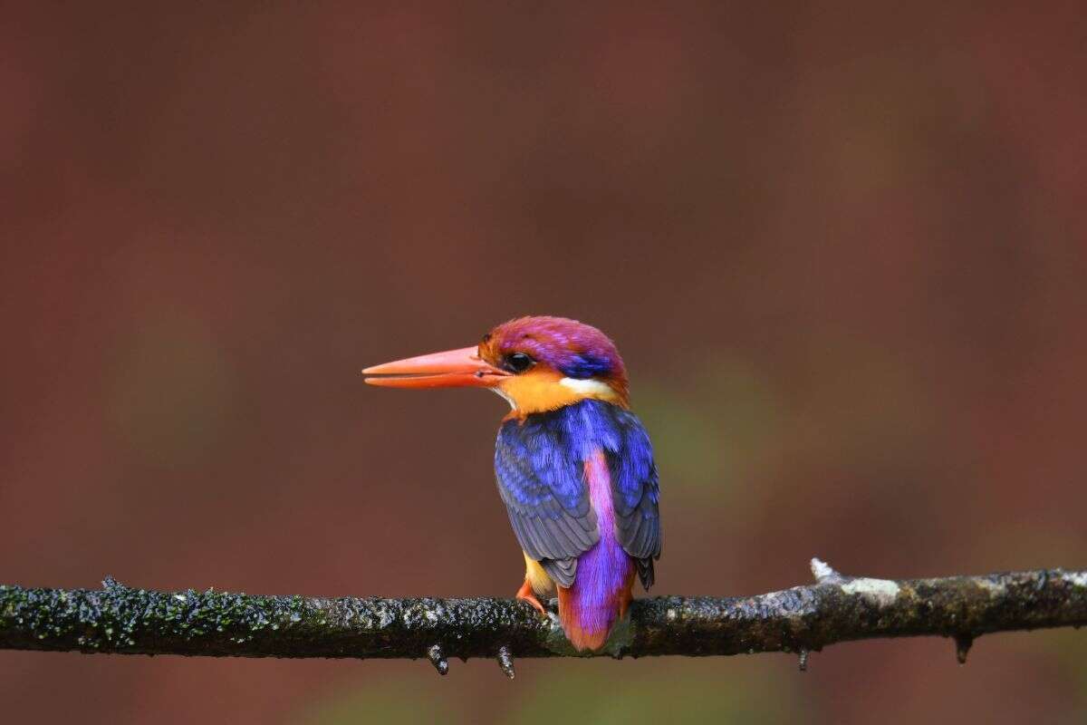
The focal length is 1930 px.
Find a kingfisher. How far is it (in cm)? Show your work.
Location: (561, 463)
Endpoints: (502, 323), (623, 616)
Size in pixels = sqrt((623 - 502)**2 + (616 - 323)**2) = 317 px
True size ~ 7.8 cm
Distance from the camera = focal length * true size / size in pixels = 1930 * 7.8 / 317 = 47.5 cm
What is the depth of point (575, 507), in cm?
46.0
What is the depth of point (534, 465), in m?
0.475
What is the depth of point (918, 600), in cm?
47.3
